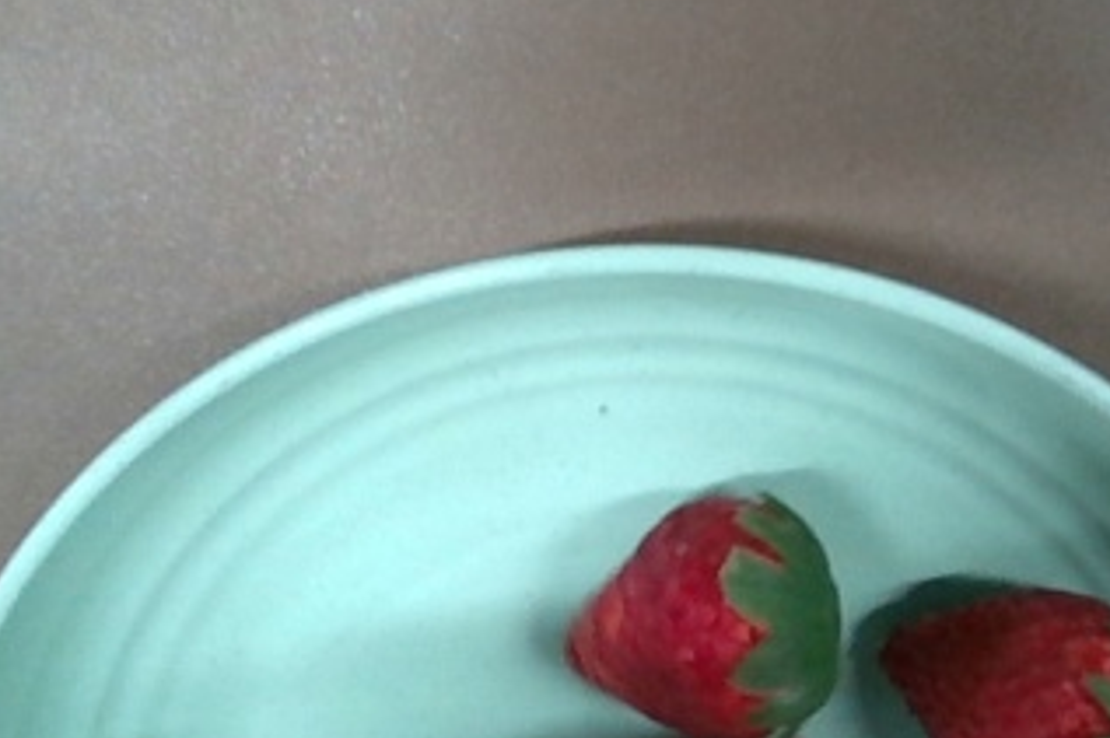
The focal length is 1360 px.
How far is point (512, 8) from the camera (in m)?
0.18
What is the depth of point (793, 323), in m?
0.17
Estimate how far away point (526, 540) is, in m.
0.19
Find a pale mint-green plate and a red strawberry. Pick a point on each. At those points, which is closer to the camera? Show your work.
Pale mint-green plate: pixel (285, 617), depth ~ 19.2 cm
Red strawberry: pixel (712, 627), depth ~ 16.1 cm
Compare the depths: 16.1 < 19.2
Closer to the camera: red strawberry
